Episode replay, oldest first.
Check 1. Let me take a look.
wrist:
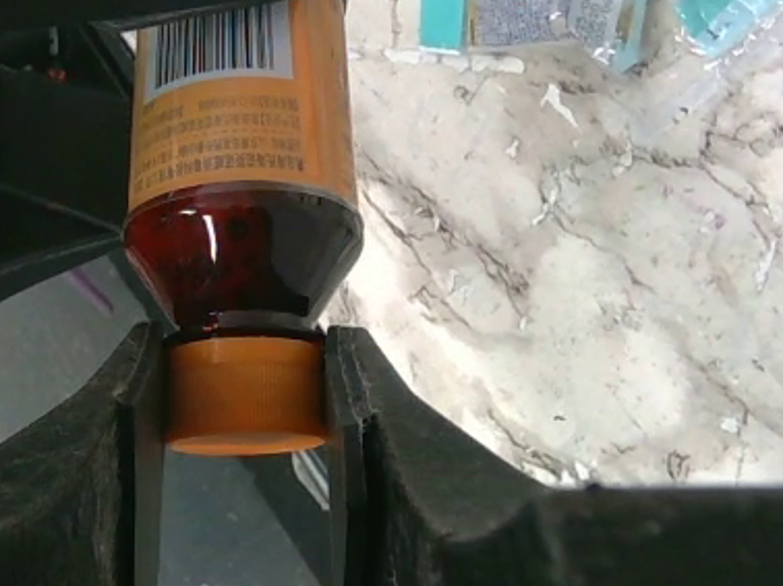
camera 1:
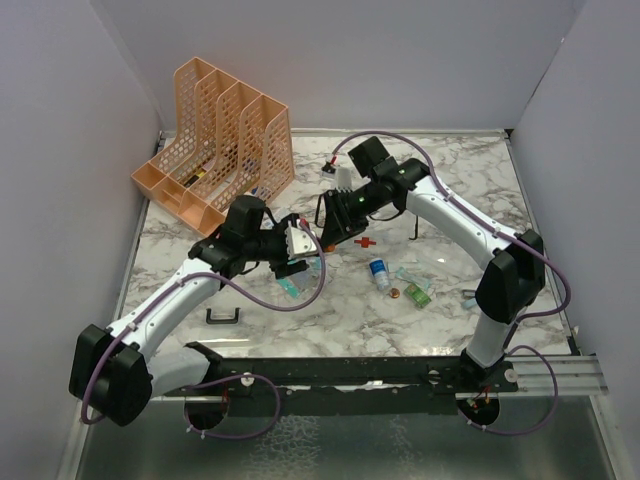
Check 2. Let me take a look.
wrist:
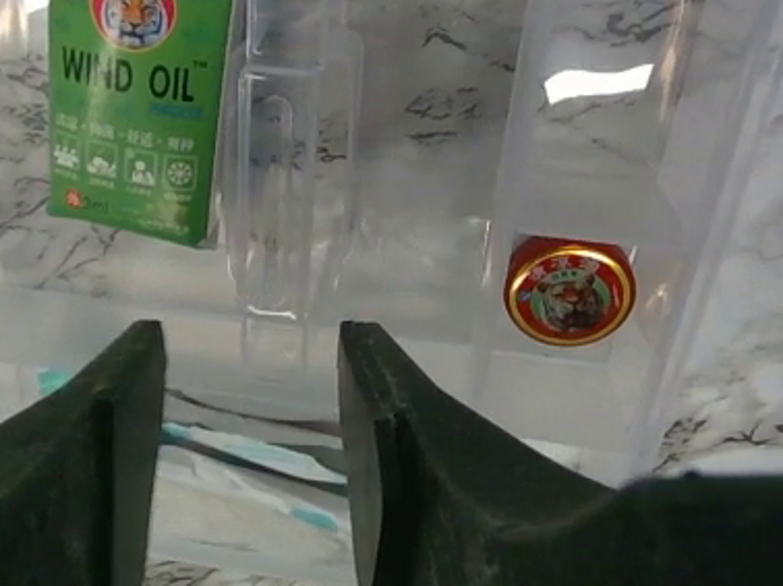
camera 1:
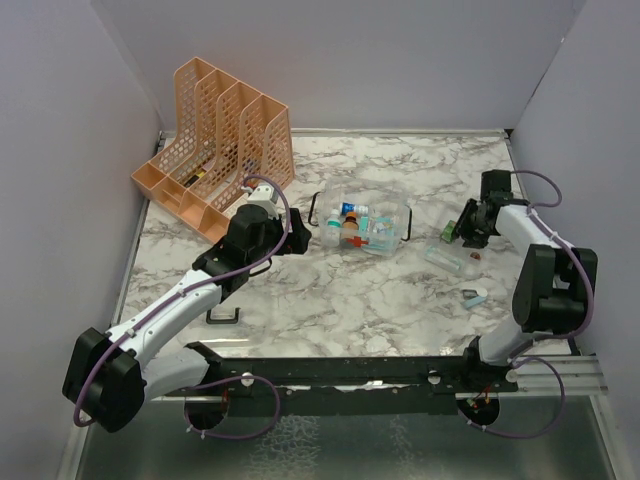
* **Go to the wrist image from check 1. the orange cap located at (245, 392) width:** 2.0 cm
